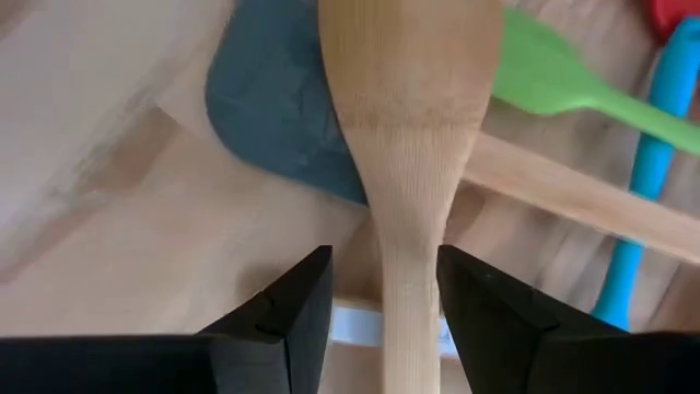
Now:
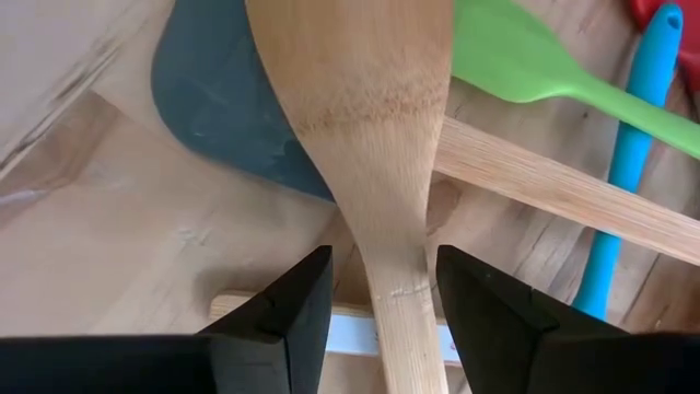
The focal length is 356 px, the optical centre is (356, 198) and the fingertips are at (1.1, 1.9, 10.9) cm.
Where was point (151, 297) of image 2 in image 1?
[200, 292]
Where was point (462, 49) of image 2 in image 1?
[499, 73]
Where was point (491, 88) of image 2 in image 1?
[516, 101]
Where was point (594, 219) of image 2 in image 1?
[612, 225]
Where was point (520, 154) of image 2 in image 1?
[542, 164]
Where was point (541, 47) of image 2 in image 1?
[565, 64]
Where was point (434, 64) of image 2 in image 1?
[477, 87]
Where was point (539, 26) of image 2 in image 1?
[563, 43]
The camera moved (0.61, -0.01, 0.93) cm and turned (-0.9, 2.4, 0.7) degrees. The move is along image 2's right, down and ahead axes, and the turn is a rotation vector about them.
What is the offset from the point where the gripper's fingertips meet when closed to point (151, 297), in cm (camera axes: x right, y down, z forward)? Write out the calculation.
Same point in image 1: (200, 292)
Lens distortion: small
With the camera's turn undone = (200, 292) rotated by (0.9, -2.4, -0.7) degrees = (184, 290)
Disparity in x = 184 - 151 = 33 px
Pixels from centre = 184 - 356 = -172 px
Depth = (focal length · move right - pixels from centre · move ahead) / disparity = (356 · 0.61 - (-172) · 0.93) / 33 = (217.16 - (-159.96)) / 33 = 377.12 / 33 = 11.4 cm
Right of the camera = (x - centre x) · depth / focal length = (151 - 356) · 11.4 / 356 = -6.6 cm
Down from the camera = (y - centre y) · depth / focal length = (297 - 198) · 11.4 / 356 = 3.2 cm
Offset = (right, down, depth) - fingertips = (-6.6, 3.2, 11.4) - (1.1, 1.9, 10.9) = (-7.7, 1.3, 0.5) cm
Between the fingers? no
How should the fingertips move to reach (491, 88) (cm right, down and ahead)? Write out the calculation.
Same point in image 1: (516, 101)
Lens distortion: small
With the camera's turn undone = (516, 101) rotated by (0.9, -2.4, -0.7) degrees = (498, 95)
Disparity in x = 498 - 491 = 7 px, too small to triangulate
Depth by eye ≈ 13.2 cm
Right of the camera = (x - centre x) · depth / focal length = (491 - 356) · 13.2 / 356 = 5.0 cm
Down from the camera = (y - centre y) · depth / focal length = (88 - 198) · 13.2 / 356 = -4.1 cm
Offset = (right, down, depth) - fingertips = (5.0, -4.1, 13.2) - (1.1, 1.9, 10.9) = (3.9, -6.0, 2.3) cm
Between the fingers? no
